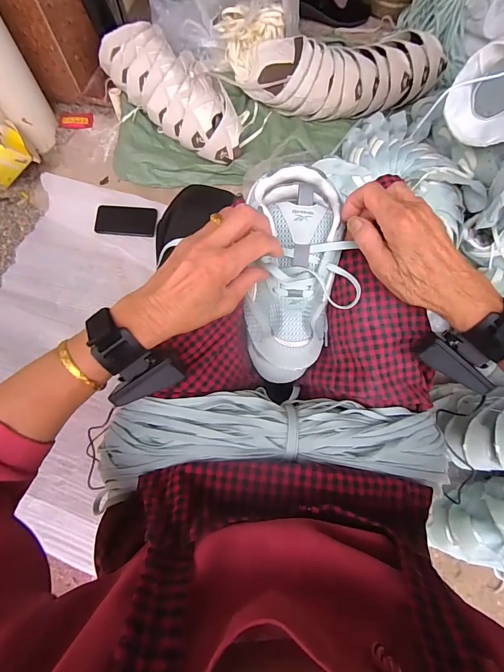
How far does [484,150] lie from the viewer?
0.657m

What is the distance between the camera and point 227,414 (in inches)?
14.16

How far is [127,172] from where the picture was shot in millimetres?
874

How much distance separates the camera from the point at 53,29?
76.7cm

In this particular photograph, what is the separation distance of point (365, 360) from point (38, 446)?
1.018 feet

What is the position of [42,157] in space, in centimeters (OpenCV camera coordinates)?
(-56.9, -48.6, 92.5)

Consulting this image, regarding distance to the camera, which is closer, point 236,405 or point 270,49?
point 236,405

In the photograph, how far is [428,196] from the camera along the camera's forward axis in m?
0.704

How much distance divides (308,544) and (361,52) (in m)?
0.985

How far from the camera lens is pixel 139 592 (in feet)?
0.700

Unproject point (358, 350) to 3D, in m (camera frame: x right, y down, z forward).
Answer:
(0.114, 0.016, 0.371)

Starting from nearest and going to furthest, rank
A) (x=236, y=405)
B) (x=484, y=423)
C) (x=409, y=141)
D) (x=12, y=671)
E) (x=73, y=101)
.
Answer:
(x=12, y=671) → (x=236, y=405) → (x=484, y=423) → (x=409, y=141) → (x=73, y=101)

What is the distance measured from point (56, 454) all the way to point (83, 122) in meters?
0.848

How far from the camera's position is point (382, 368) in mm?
364

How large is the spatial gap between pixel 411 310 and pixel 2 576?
39.6 centimetres

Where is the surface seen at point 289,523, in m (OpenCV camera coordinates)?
(0.029, 0.143, 0.268)

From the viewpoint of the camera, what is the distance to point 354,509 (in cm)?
31.6

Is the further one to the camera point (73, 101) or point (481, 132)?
point (73, 101)

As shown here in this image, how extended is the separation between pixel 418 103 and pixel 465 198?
321 millimetres

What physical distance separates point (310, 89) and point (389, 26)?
0.438 metres

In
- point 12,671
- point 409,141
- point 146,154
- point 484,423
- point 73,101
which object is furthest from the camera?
point 73,101

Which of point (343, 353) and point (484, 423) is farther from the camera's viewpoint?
point (484, 423)

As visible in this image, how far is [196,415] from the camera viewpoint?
0.363m
